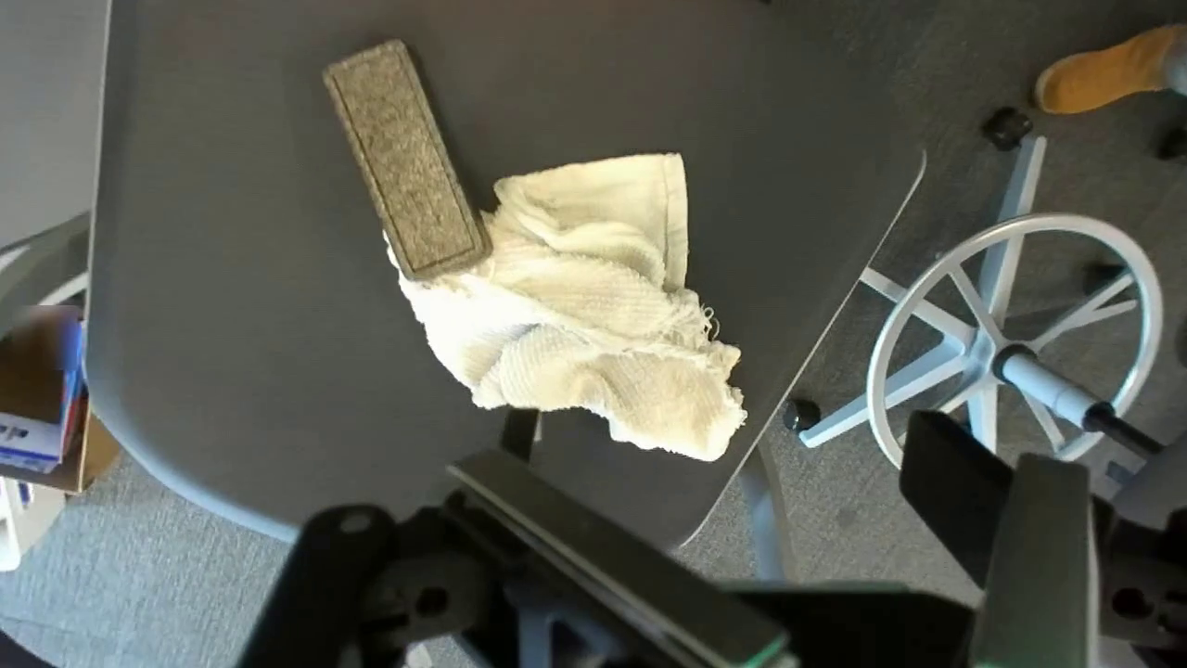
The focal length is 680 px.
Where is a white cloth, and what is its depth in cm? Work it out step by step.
Pixel: (567, 327)
Edge pixels: (447, 367), (694, 293)
Span in the image = √((694 − 447)² + (367 − 293)²) = 258 px
Real span ≈ 17.8 cm
Depth = focal length × real span ÷ span in the image = 680 × 17.8 ÷ 258 = 46.9 cm
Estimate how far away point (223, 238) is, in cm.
42.3
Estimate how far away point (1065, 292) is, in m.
1.327
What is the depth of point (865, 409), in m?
1.208
